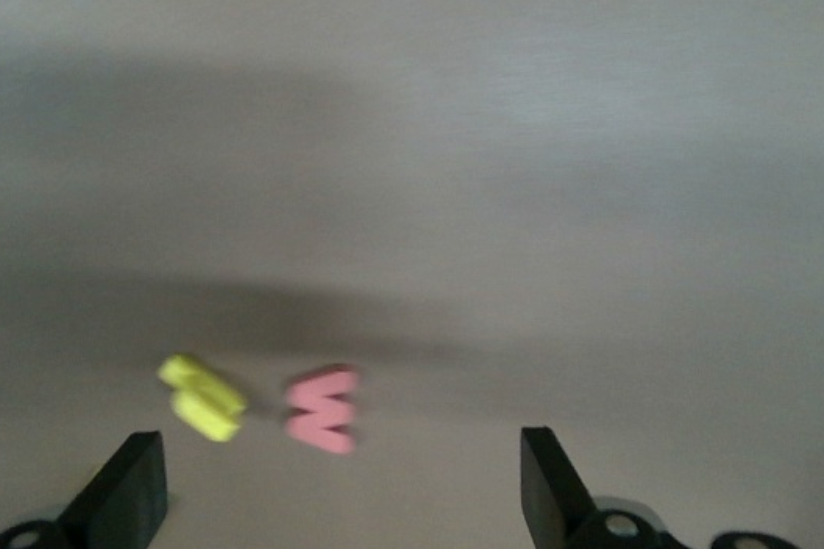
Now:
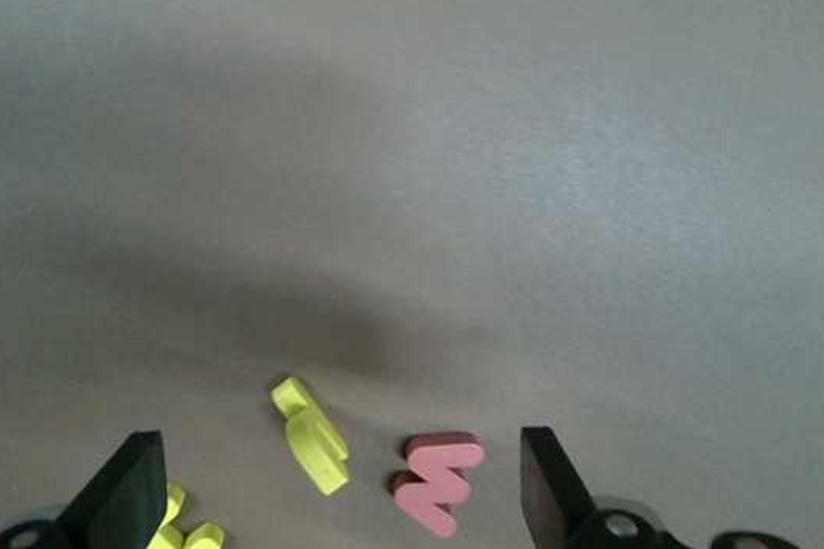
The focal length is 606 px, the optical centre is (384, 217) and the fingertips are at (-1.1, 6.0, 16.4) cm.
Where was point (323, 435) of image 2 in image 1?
[212, 395]
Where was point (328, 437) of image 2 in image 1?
[219, 395]
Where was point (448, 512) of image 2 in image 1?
[339, 432]
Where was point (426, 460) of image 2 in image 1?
[306, 394]
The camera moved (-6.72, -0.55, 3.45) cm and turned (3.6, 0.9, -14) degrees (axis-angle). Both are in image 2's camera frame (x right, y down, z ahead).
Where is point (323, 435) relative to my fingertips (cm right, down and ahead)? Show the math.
Match in image 1: (212, 395)
Lens distortion: small
Without the rotation = (212, 395) rotated by (-3.6, -0.9, 14) degrees = (155, 388)
Shift in x = 155 - 323 = -168 px
Pixels from centre = 155 - 384 = -229 px
Depth = (focal length * move right - pixels from centre * move ahead) / shift = (606 * (-6.72) - (-229) * 3.45) / (-168) = (-4072.32 - (-790.05)) / (-168) = -3282.27 / (-168) = 19.5 cm
Right of the camera = (x - centre x) * depth / focal length = (323 - 384) * 19.5 / 606 = -2.0 cm
Down from the camera = (y - centre y) * depth / focal length = (435 - 217) * 19.5 / 606 = 7.0 cm
From the fingertips = (right, down, depth) - fingertips = (-2.0, 7.0, 19.5) - (-1.1, 6.0, 16.4) = (-0.9, 1.0, 3.1) cm
Between the fingers? no
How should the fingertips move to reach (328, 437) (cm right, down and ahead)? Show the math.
Match in image 1: (219, 395)
Lens distortion: small
Without the rotation = (219, 395) rotated by (-3.6, -0.9, 14) degrees = (162, 390)
Shift in x = 162 - 328 = -166 px
Pixels from centre = 162 - 384 = -222 px
Depth = (focal length * move right - pixels from centre * move ahead) / shift = (606 * (-6.72) - (-222) * 3.45) / (-166) = (-4072.32 - (-765.9)) / (-166) = -3306.42 / (-166) = 19.9 cm
Right of the camera = (x - centre x) * depth / focal length = (328 - 384) * 19.9 / 606 = -1.8 cm
Down from the camera = (y - centre y) * depth / focal length = (437 - 217) * 19.9 / 606 = 7.2 cm
From the fingertips = (right, down, depth) - fingertips = (-1.8, 7.2, 19.9) - (-1.1, 6.0, 16.4) = (-0.7, 1.2, 3.5) cm
Between the fingers? no
